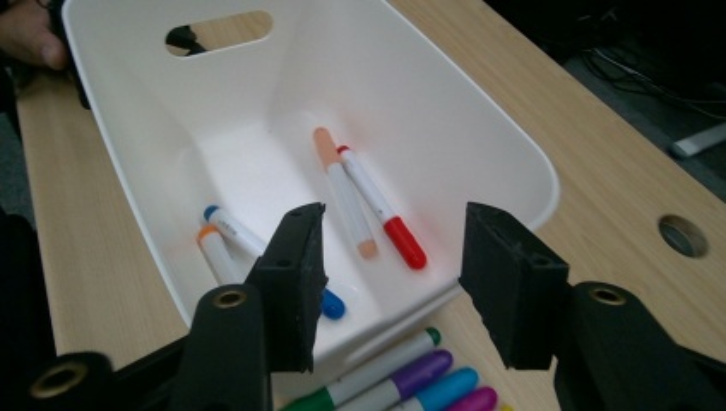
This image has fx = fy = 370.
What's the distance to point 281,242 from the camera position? 0.081 metres
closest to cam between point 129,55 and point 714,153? point 129,55
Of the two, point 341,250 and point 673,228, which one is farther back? point 673,228
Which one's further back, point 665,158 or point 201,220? point 665,158
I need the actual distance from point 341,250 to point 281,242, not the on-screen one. 0.220 metres
